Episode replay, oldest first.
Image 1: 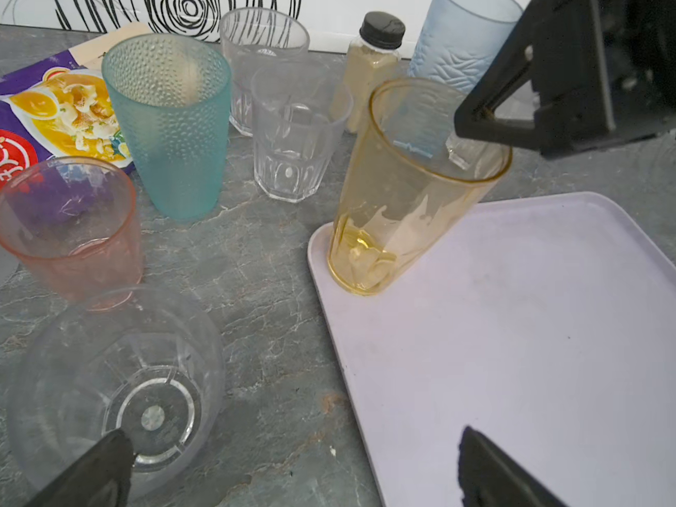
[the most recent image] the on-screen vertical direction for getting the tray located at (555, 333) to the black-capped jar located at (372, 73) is up
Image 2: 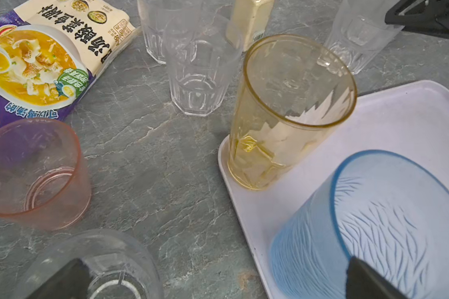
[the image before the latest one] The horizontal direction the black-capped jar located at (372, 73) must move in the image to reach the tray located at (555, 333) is right.
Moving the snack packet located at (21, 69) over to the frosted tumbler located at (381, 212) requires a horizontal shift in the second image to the right.
